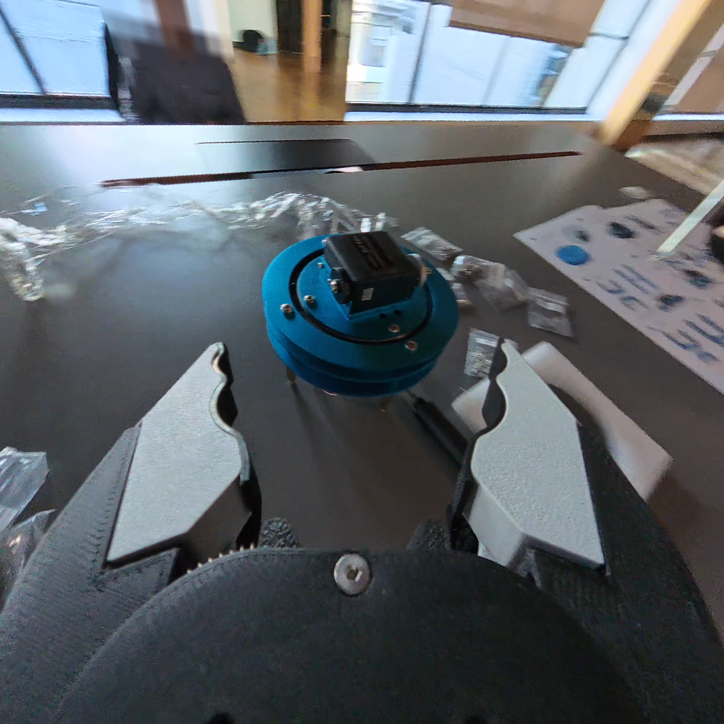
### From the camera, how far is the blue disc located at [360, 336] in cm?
16.4 centimetres.

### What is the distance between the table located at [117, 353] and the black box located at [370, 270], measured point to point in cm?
19.6 centimetres.

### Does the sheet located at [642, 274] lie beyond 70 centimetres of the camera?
No.

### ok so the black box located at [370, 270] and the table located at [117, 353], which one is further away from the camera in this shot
The table.

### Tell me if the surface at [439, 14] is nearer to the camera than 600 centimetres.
Yes.

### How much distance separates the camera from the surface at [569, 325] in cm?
31.5 centimetres.

